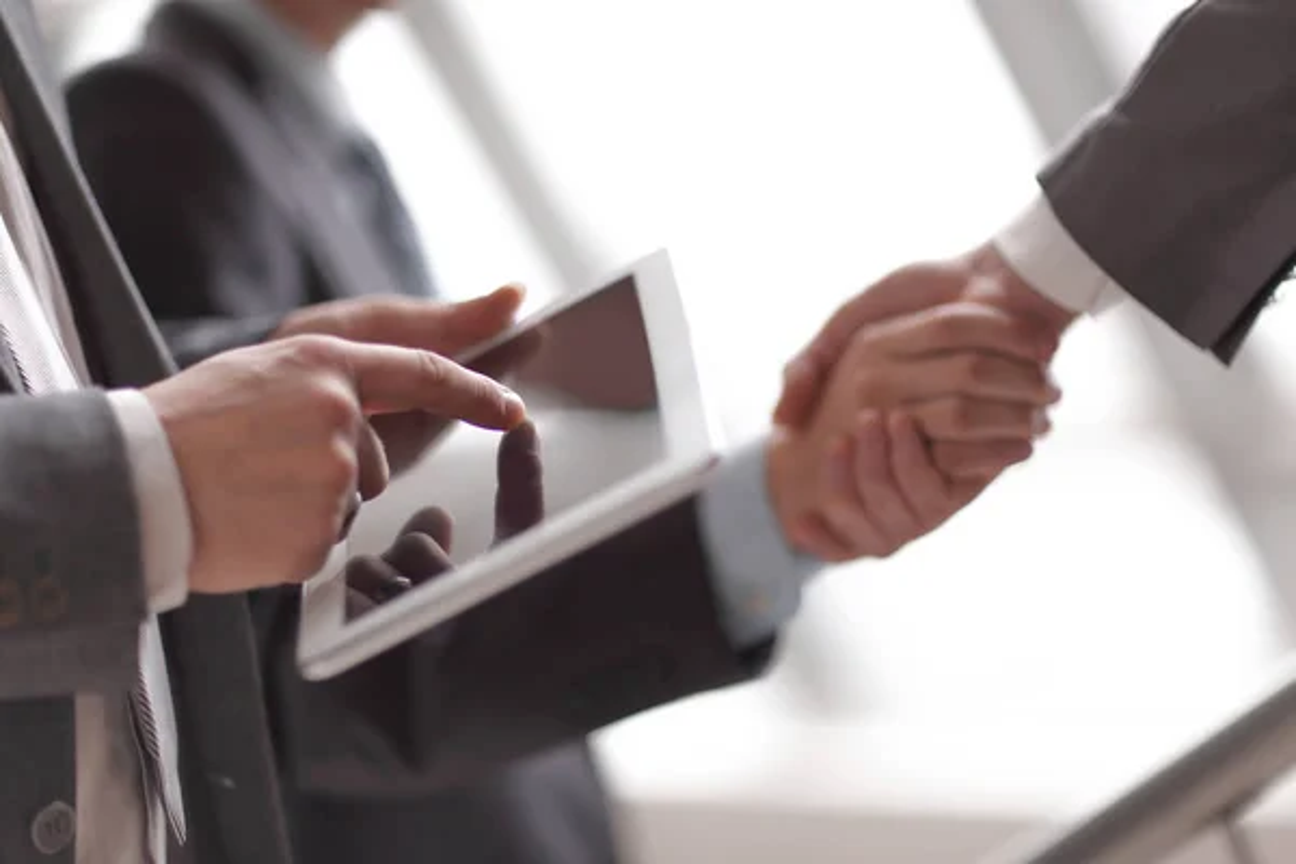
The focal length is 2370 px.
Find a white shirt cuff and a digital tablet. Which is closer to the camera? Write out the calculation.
White shirt cuff: pixel (156, 502), depth ~ 83.7 cm
Digital tablet: pixel (584, 461), depth ~ 96.3 cm
Comparison: 83.7 < 96.3
Answer: white shirt cuff
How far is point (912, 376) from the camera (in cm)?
117.3
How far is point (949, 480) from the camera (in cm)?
118.7
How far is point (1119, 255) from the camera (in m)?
1.119
